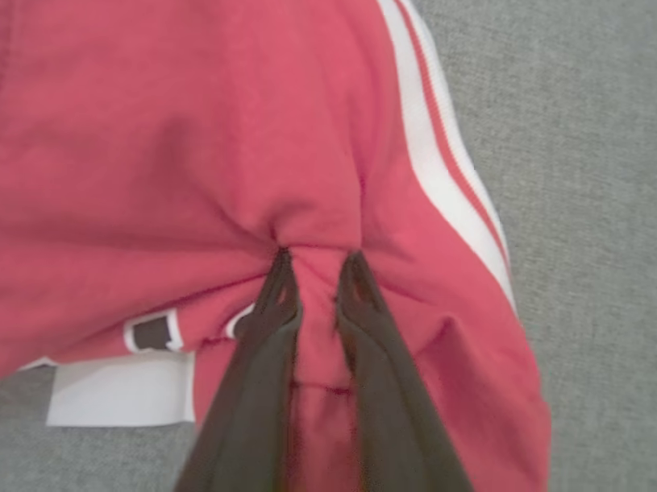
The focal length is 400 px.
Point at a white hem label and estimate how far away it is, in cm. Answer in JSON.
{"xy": [118, 395], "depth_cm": 9.8}
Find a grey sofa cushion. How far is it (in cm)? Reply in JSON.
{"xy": [650, 233], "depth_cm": 12.3}
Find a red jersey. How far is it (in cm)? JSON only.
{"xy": [126, 113], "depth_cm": 9.7}
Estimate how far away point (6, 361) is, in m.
0.09
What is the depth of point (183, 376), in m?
0.10
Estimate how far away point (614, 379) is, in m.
0.12
